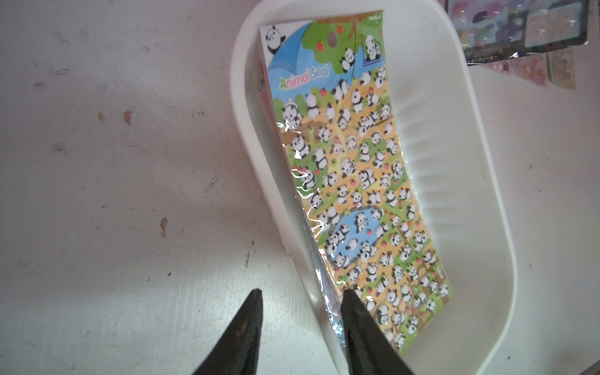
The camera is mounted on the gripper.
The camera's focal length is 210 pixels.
Q1. Estimate the camera's range to the spot at (391, 88). In millimeters, please.
A1. 187 mm.

Q2. Estimate the camera's range to the spot at (277, 53). In millimeters, please.
A2. 108 mm.

Q3. Estimate the camera's range to the spot at (257, 353). In millimeters, please.
A3. 87 mm.

Q4. Estimate the camera's range to the spot at (72, 68). In millimeters, please.
A4. 114 mm.

